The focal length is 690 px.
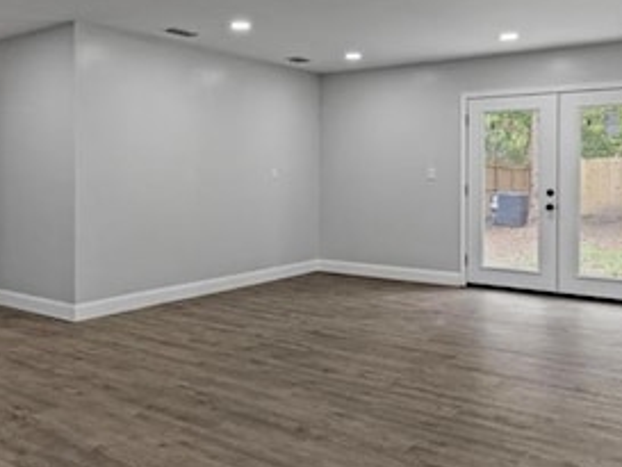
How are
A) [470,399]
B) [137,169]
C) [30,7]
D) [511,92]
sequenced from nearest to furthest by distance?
[470,399], [30,7], [137,169], [511,92]

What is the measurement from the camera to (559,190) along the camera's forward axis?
722cm

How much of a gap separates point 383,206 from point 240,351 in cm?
388

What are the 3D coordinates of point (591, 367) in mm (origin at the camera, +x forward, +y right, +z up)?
(4751, 1742, -835)

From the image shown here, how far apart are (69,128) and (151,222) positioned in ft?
4.01

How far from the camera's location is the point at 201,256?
691 cm

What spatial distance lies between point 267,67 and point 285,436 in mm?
5247

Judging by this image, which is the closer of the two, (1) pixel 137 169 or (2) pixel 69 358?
(2) pixel 69 358

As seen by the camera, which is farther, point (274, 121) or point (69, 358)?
point (274, 121)

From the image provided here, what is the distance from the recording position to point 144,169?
243 inches

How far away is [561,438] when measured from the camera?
3491mm

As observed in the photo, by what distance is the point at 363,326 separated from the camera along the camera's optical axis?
577 cm

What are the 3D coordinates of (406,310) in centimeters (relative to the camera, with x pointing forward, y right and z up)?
(646, 82, -68)

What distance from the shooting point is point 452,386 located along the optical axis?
167 inches

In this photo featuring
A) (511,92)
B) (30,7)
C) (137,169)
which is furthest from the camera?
(511,92)

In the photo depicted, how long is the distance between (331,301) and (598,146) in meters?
2.97

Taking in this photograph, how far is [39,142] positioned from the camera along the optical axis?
18.7 feet

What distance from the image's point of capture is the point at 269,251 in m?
7.95

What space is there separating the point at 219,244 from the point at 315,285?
48.3 inches

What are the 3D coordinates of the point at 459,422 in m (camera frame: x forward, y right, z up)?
(3.64, 0.71, -0.93)

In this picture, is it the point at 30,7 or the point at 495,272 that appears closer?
the point at 30,7

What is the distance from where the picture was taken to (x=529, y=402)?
4.01 m

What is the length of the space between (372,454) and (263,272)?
4723mm
